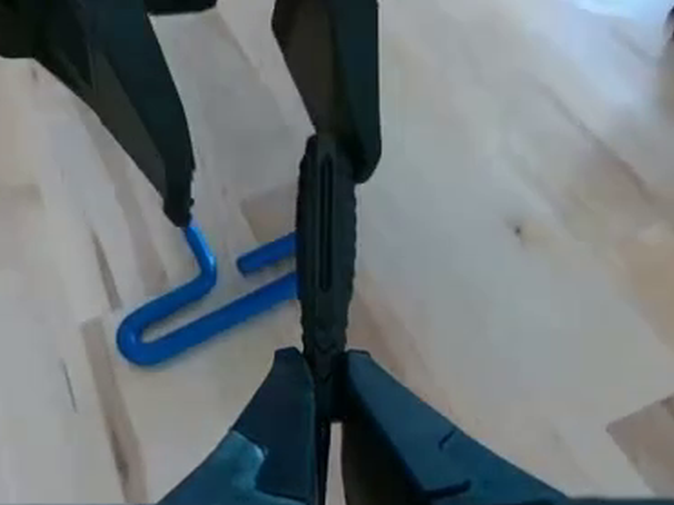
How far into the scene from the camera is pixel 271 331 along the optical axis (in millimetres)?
244

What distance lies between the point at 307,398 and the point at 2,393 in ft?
0.639

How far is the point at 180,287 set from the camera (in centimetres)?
25.1

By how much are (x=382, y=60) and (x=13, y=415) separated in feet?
0.861

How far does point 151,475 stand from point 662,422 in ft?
0.629

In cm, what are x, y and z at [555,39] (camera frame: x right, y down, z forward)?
(12.3, -12.1, 35.6)

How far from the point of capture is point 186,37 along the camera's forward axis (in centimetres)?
35.1

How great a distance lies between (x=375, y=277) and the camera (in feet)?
0.856

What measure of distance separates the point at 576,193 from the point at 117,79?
0.789ft

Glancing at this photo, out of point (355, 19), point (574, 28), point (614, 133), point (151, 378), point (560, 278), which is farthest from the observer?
point (574, 28)

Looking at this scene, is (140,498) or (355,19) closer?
(355,19)

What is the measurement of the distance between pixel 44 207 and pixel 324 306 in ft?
0.734

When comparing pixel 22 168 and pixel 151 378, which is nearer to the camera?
pixel 151 378

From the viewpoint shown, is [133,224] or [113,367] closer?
[113,367]

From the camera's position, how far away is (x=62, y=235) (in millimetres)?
268

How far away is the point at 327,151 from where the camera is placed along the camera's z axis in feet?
0.379

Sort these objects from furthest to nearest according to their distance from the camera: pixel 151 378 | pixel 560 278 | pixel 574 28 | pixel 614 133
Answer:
pixel 574 28 > pixel 614 133 > pixel 560 278 > pixel 151 378

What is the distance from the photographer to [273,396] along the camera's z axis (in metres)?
0.085

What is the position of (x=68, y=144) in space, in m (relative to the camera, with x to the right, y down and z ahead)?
(-0.143, -0.058, 0.301)

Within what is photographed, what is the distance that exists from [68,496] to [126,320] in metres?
0.073

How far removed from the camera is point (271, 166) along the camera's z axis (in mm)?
296

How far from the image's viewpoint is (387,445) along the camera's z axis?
0.070 meters

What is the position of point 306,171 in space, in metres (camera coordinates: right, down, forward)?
(-0.006, -0.016, 0.116)
